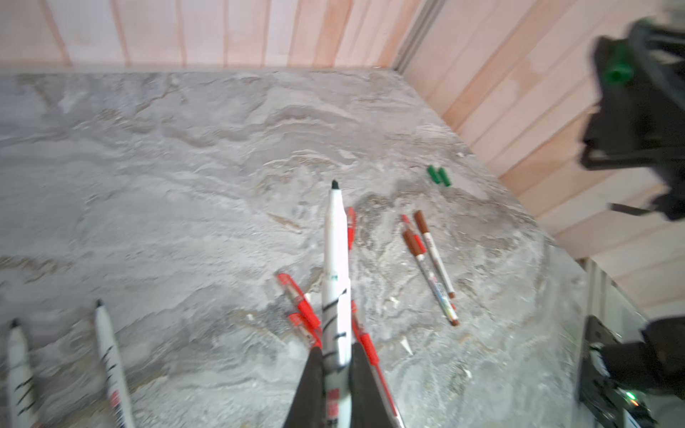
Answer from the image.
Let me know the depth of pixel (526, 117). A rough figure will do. 24 in.
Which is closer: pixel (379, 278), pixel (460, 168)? Pixel (379, 278).
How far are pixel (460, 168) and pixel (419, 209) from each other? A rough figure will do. 9 in.
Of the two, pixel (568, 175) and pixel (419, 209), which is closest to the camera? Pixel (419, 209).
